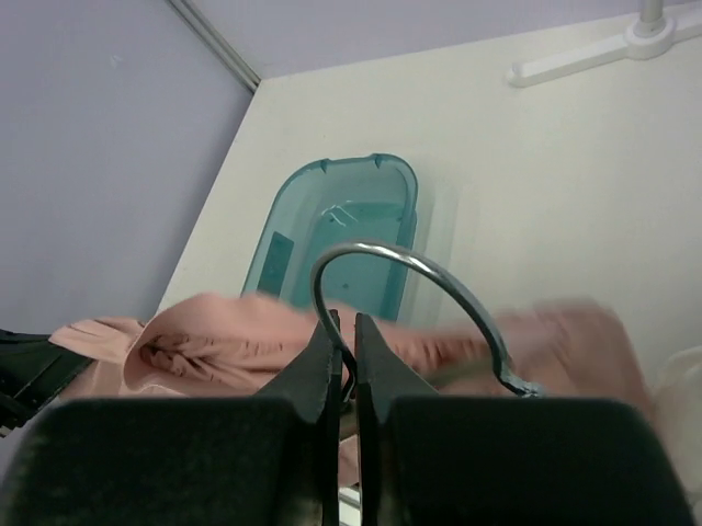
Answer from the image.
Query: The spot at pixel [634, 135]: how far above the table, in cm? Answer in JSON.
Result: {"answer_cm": 0.0}
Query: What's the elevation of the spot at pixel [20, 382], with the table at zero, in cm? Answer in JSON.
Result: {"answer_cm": 34.1}
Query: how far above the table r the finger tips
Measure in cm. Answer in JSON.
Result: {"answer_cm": 41.6}
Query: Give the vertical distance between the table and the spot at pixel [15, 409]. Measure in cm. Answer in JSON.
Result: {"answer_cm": 33.7}
